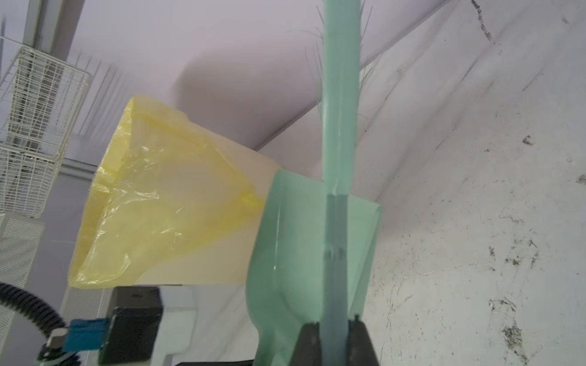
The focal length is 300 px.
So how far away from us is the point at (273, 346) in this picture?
The range from the camera to the point at (273, 346) is 25.7 cm.
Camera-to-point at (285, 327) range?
By my estimate, the point at (285, 327) is 26.4 cm from the camera.
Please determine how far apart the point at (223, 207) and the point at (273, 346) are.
The 3D distance between the point at (223, 207) and the point at (273, 346) comes to 19.1 cm.
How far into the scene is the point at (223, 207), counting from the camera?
The picture puts the point at (223, 207) at a depth of 40.6 cm.
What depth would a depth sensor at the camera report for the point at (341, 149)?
The point at (341, 149) has a depth from the camera of 8.6 cm.
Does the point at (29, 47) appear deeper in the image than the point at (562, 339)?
Yes.
